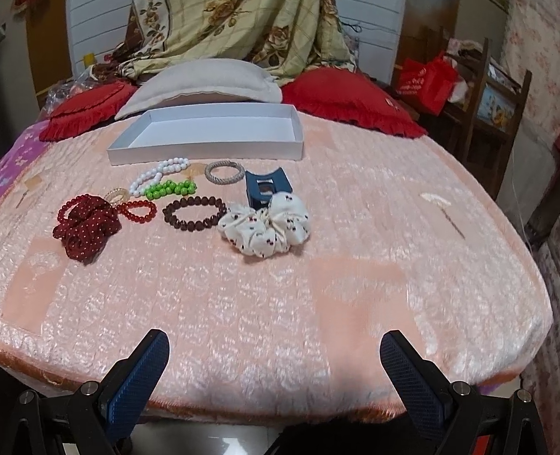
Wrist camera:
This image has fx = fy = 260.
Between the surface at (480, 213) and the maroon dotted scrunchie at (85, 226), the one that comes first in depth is the maroon dotted scrunchie at (85, 226).
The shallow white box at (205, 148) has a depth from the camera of 38.5 cm.
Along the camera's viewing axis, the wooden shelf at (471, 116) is 85.8 cm out.
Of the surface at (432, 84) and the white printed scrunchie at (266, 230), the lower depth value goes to the white printed scrunchie at (266, 230).
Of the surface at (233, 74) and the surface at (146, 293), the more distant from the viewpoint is the surface at (233, 74).
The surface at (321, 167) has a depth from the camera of 39.9 cm.
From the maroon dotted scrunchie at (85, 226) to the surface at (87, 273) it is 5.4 cm.
